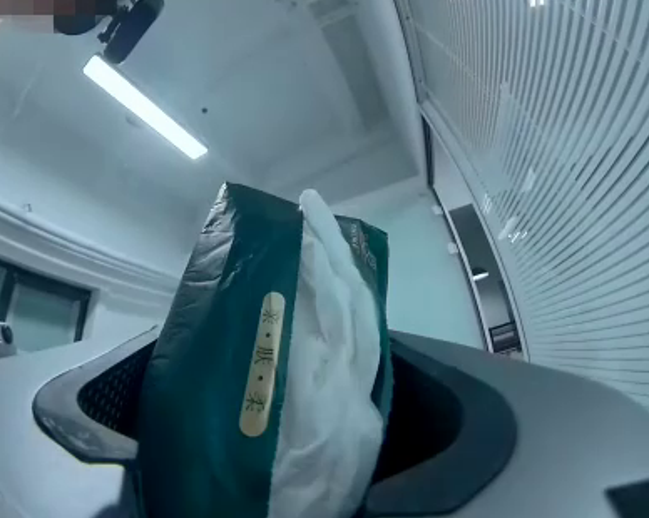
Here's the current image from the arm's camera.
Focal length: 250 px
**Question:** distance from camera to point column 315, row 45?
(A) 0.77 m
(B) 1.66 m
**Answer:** B

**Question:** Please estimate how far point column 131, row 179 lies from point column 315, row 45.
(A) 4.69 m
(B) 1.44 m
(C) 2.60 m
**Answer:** C

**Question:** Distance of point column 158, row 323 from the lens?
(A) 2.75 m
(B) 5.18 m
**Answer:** A

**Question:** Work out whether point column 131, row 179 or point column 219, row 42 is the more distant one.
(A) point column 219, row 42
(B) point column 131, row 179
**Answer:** B

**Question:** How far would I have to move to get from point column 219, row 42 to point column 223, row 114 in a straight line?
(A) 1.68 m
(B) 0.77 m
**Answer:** B

